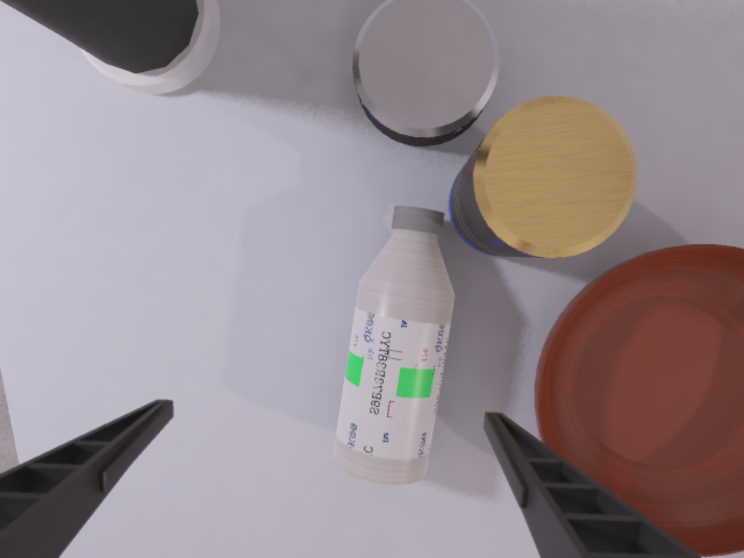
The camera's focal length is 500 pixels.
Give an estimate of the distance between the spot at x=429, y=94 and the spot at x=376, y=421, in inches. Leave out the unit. 7.4
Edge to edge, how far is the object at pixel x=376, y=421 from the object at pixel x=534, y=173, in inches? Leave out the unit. 0.2
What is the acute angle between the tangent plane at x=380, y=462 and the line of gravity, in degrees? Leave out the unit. 89
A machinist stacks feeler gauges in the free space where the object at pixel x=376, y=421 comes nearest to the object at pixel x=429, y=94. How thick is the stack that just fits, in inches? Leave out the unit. 1.6
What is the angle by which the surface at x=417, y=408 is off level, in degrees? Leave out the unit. 34
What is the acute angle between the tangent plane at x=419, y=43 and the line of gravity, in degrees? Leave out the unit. 90
